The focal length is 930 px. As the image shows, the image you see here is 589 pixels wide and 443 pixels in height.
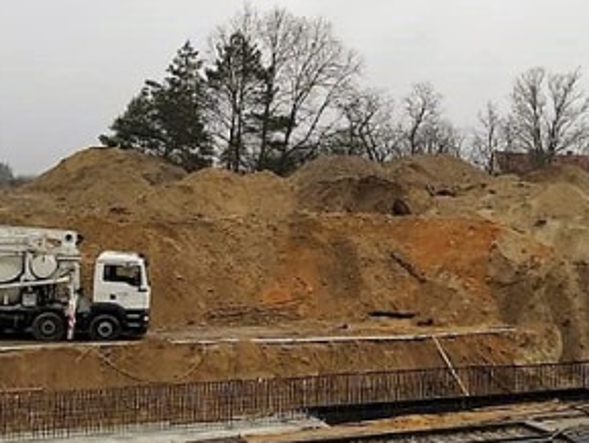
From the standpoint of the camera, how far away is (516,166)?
190 ft

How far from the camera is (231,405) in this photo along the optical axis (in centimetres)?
1930

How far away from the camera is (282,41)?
4965 cm

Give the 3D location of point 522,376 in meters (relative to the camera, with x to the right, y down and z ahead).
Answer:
(5.68, 3.86, 22.69)

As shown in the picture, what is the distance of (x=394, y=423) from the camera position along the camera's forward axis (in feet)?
61.4

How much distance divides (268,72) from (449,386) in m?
26.7

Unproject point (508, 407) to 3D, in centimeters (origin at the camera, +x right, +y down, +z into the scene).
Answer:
(501, 434, 2134)

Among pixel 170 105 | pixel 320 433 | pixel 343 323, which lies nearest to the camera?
pixel 320 433

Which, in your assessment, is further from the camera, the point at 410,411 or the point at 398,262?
the point at 398,262

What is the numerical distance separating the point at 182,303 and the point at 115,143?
63.9 ft

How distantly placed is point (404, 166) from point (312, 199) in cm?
628

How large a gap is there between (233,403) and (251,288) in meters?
8.41

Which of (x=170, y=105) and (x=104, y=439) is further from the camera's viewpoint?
(x=170, y=105)

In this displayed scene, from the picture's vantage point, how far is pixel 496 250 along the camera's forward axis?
28.5 metres

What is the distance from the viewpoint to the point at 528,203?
32.8m

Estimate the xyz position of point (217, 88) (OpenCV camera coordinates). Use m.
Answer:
(-3.67, -6.33, 45.02)

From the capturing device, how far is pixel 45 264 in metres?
21.6

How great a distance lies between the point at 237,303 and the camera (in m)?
27.2

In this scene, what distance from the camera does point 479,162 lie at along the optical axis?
7011cm

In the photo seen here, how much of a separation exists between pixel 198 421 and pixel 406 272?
11.3 m

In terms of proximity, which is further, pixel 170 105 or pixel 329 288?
pixel 170 105

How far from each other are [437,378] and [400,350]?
1.75 m

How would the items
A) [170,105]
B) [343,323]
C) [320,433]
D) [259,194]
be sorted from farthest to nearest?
[170,105], [259,194], [343,323], [320,433]
